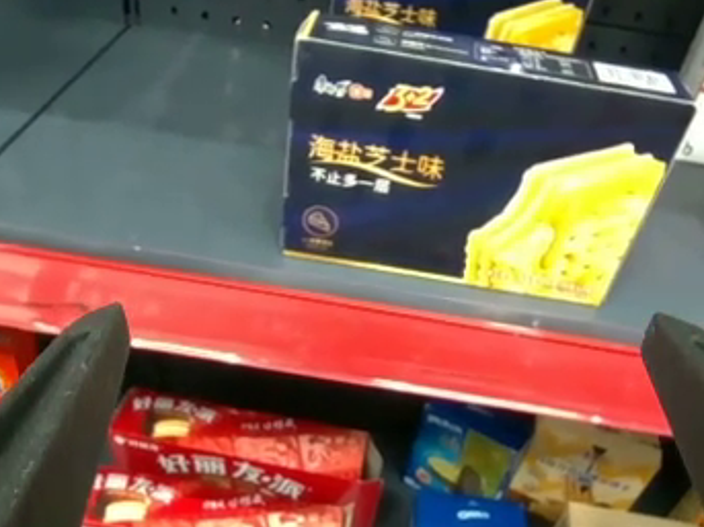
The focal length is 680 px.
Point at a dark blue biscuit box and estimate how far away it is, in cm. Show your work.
Pixel: (481, 152)
Opposite edges: (289, 130), (655, 192)
Size in pixels = sqrt((655 - 289)^2 + (192 - 130)^2) = 371 px
True size ≈ 13.8 cm
Depth = focal length * true size / size in pixels = 680 * 13.8 / 371 = 25.3 cm
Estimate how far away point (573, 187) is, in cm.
25.3
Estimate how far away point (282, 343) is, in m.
0.28
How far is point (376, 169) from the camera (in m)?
0.26
